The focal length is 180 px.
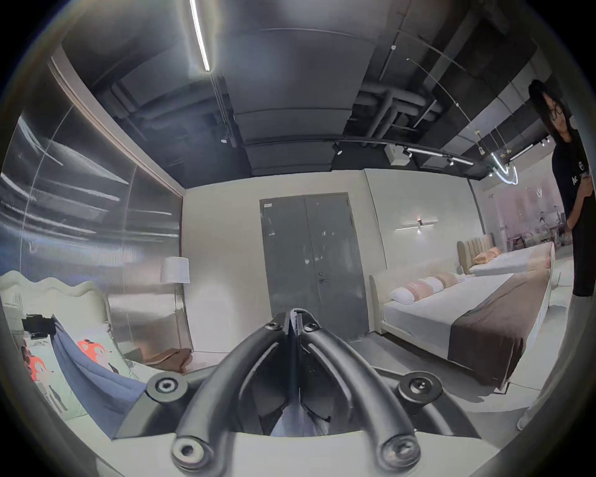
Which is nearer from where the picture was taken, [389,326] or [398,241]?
[389,326]

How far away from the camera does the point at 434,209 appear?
2895 millimetres

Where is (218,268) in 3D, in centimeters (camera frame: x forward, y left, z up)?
(244.7, 119.3, -43.8)

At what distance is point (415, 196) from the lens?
291.8 centimetres

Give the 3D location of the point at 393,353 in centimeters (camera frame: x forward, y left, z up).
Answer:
(161.9, -114.4, -136.3)

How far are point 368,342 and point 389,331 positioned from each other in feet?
1.095

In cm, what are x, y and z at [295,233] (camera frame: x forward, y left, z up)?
(264.4, 3.2, 8.7)

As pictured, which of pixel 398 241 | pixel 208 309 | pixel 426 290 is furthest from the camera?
pixel 398 241

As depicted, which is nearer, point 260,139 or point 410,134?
point 260,139

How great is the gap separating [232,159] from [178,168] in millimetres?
1186

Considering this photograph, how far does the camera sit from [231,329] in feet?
7.442

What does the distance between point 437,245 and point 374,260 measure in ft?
4.980

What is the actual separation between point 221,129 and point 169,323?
3.239m

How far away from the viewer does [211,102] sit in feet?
6.003

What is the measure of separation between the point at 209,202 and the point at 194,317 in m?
1.875

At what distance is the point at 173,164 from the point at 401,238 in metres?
4.561

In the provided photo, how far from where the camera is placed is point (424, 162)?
9.742ft

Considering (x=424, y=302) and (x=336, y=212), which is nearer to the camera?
(x=424, y=302)

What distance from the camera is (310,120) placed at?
1.751 meters

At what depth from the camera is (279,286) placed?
2471 millimetres

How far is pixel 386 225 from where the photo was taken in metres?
2.747

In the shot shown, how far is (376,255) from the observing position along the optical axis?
2651mm

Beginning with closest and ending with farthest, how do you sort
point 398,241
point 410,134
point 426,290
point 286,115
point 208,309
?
point 286,115 < point 426,290 < point 208,309 < point 398,241 < point 410,134
